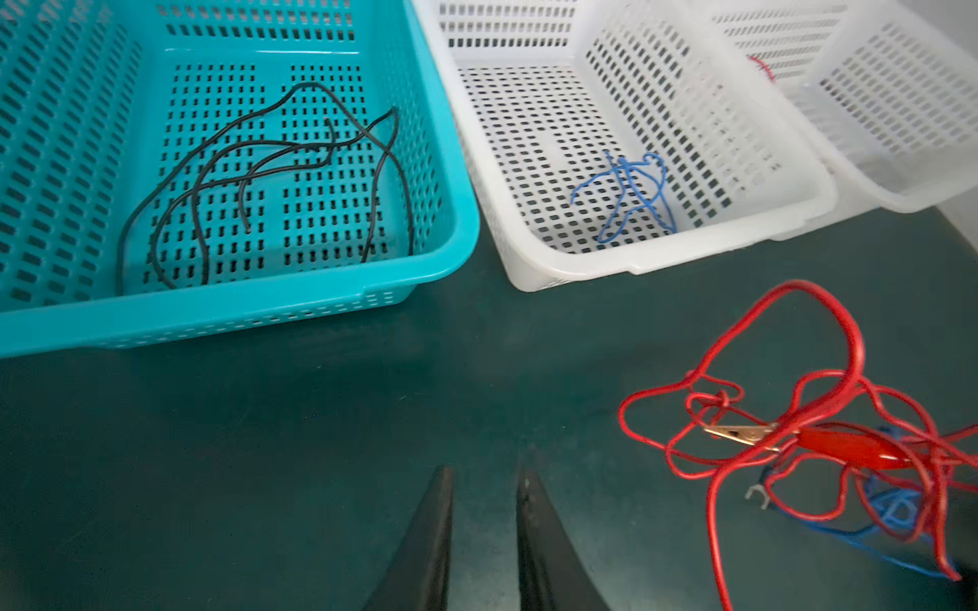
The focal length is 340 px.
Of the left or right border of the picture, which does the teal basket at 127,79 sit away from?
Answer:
Right
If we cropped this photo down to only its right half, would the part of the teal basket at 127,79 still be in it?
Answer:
No
